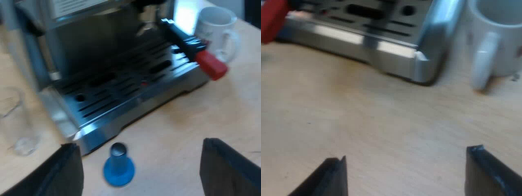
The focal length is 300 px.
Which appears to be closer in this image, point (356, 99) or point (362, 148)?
point (362, 148)

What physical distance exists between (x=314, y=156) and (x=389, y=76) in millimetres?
144

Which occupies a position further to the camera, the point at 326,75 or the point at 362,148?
the point at 326,75

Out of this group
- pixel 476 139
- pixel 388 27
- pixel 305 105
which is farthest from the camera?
pixel 305 105

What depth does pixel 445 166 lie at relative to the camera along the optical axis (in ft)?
1.148

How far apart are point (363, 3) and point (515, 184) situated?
0.367 meters

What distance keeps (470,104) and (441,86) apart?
0.045 metres

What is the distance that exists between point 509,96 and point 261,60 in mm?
358

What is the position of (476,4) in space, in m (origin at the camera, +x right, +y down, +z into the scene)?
(0.098, -0.107, 0.350)

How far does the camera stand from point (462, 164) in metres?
0.348

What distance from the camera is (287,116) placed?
1.348 feet

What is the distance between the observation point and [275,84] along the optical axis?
0.438m

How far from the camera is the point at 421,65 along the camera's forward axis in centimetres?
36.9

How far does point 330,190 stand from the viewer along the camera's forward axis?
9.8 cm

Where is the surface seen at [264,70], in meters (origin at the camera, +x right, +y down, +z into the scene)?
(-0.186, -0.040, 0.452)

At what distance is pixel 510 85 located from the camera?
0.389 meters

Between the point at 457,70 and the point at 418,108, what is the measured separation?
77 mm

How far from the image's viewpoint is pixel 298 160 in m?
0.379

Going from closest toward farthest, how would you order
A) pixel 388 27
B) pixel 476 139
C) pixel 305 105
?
pixel 476 139, pixel 388 27, pixel 305 105

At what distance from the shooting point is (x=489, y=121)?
0.369 metres

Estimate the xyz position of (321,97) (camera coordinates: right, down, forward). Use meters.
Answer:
(-0.096, -0.001, 0.418)

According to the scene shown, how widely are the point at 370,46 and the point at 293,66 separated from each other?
137 millimetres
